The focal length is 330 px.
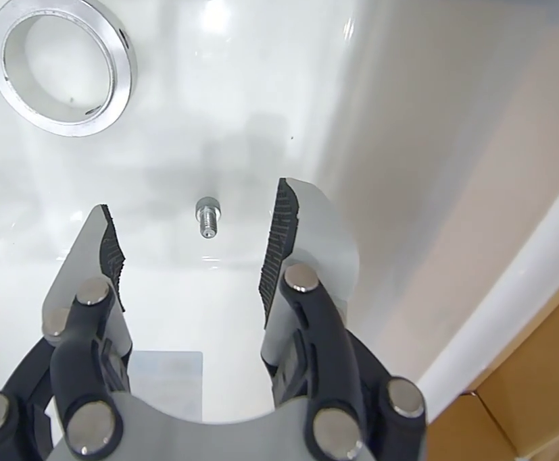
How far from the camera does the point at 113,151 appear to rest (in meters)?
0.133

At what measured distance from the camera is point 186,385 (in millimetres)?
136

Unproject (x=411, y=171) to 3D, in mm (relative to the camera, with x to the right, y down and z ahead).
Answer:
(39, -18, 104)

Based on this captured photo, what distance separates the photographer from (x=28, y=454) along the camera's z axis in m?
0.055

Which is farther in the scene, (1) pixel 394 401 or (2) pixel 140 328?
(2) pixel 140 328

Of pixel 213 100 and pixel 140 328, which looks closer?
pixel 213 100

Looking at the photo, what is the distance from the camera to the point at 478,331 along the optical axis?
0.273ft

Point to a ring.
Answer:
(60, 62)

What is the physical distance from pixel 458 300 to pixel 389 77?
0.075 metres

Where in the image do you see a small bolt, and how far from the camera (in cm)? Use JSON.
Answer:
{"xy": [204, 218], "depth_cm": 14.8}

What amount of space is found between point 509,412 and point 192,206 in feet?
1.117

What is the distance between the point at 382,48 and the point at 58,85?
0.408ft

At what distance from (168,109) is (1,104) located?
0.225ft

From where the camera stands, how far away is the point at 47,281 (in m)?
0.174

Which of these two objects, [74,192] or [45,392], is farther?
[74,192]

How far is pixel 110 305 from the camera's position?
3.06 inches

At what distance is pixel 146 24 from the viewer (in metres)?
0.105

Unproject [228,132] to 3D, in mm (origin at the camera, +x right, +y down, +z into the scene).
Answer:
(-23, -42, 137)

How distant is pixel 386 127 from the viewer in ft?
0.386
